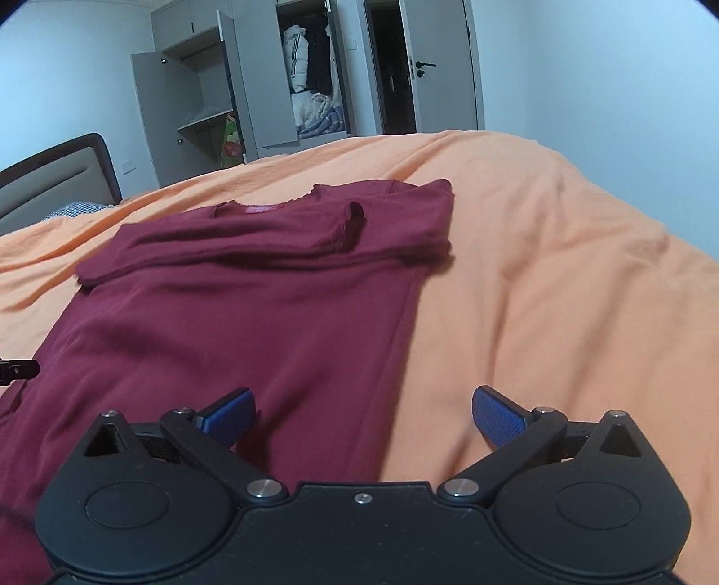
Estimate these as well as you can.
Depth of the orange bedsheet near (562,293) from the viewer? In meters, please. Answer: Maybe 0.176 m.
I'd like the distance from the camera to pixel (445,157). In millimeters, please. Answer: I'd say 466 mm.
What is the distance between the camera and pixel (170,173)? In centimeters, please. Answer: Looks like 261.5 cm.
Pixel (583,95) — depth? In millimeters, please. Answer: I'd say 1380 mm.
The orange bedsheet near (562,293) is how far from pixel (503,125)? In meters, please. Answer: Somewhere around 2.955 m.
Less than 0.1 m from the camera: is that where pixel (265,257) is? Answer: no
